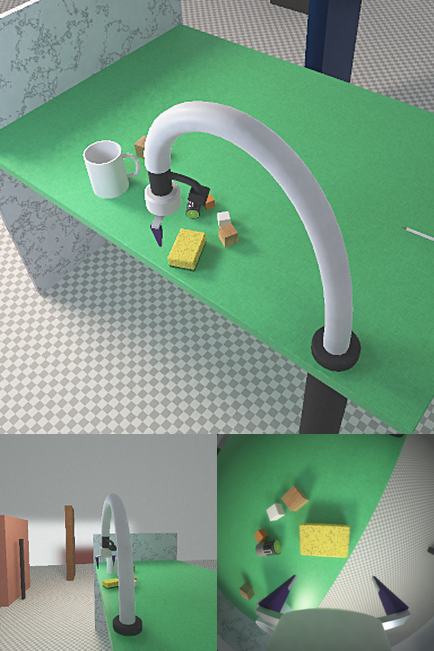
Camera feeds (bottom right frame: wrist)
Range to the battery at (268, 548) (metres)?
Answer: Roughly 0.193 metres
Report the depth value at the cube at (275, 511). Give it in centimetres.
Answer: Roughly 17.6 centimetres
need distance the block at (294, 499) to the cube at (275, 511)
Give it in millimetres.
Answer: Roughly 50 millimetres
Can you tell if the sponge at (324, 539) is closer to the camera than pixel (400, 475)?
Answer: Yes
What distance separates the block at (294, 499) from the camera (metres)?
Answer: Roughly 0.160 metres
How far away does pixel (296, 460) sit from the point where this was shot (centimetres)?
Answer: Roughly 16.8 centimetres
